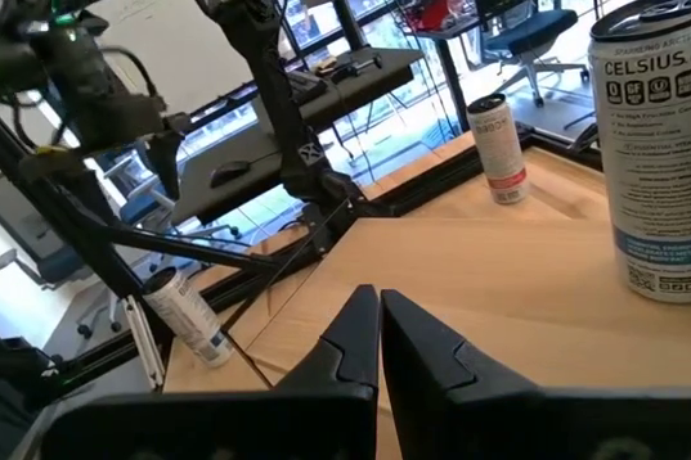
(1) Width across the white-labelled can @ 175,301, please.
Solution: Best guess: 5.7 cm.
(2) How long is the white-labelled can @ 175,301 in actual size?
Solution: Probably 16.4 cm.
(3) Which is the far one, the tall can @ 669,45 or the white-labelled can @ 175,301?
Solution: It's the white-labelled can.
